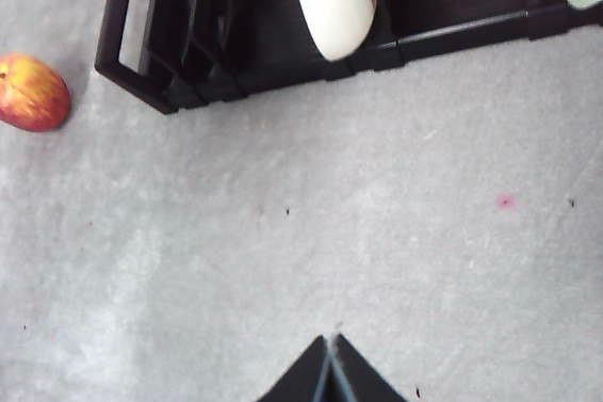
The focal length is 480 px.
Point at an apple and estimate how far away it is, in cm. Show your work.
Location: (27, 93)
Edges: (11, 125), (43, 62)
Size in the image = √((43 − 11)² + (125 − 62)²) = 71 px
Physical size ≈ 7.0 cm
Distance from the camera = focal length × physical size ÷ size in the image = 480 × 7.0 ÷ 71 = 47.3 cm
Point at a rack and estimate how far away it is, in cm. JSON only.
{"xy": [248, 52], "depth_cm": 41.9}
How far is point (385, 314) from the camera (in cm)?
33.2
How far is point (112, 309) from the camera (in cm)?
44.0
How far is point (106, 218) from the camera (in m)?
0.468
